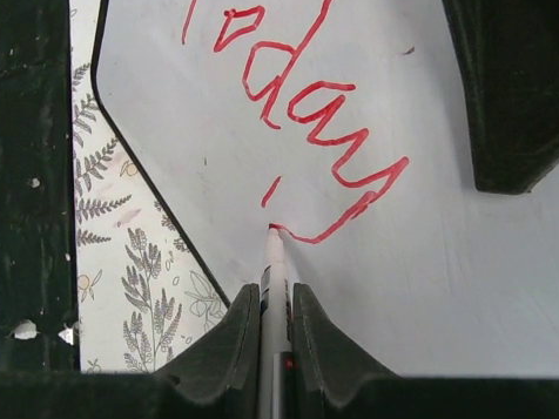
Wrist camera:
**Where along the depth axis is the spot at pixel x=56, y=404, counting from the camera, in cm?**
3.2

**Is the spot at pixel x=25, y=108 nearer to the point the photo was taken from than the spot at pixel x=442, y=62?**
no

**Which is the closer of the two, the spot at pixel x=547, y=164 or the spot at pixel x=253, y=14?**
spot at pixel x=547, y=164

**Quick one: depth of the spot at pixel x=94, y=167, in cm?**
28.0

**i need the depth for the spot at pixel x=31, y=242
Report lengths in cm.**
28.3

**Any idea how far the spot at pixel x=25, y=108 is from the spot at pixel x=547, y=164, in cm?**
29.9

